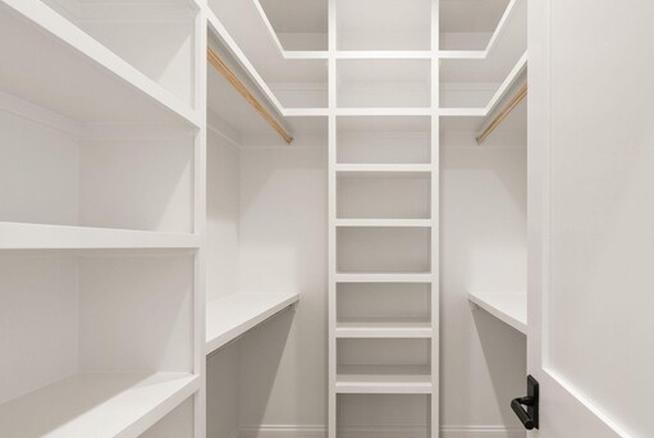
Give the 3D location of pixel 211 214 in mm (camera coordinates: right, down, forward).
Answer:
(-515, -18, 2030)

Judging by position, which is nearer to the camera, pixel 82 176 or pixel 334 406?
pixel 82 176

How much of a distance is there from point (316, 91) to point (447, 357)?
157cm

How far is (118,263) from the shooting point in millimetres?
1041

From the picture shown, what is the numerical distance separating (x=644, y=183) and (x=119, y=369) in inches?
42.1

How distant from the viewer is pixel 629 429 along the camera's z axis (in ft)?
1.68

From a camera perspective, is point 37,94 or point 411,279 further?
point 411,279

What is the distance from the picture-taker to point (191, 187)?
105cm

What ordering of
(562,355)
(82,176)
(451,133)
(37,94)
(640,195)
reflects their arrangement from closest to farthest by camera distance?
(640,195), (562,355), (37,94), (82,176), (451,133)

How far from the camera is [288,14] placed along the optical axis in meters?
2.25

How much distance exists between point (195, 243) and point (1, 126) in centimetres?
42

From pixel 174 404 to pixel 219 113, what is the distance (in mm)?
1417

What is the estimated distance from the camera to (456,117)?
2.03m

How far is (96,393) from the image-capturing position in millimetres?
905

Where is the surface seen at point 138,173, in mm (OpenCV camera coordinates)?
(-428, -102, 1044)

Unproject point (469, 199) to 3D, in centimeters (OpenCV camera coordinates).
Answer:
(76, -10, 233)

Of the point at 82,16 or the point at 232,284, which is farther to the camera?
the point at 232,284

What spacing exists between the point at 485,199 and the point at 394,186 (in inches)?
19.2

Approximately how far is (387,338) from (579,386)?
167cm

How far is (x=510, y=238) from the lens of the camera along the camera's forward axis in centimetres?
231

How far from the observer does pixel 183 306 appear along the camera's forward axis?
1.04 m

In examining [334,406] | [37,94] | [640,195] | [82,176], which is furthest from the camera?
[334,406]

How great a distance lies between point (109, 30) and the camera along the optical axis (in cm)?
106
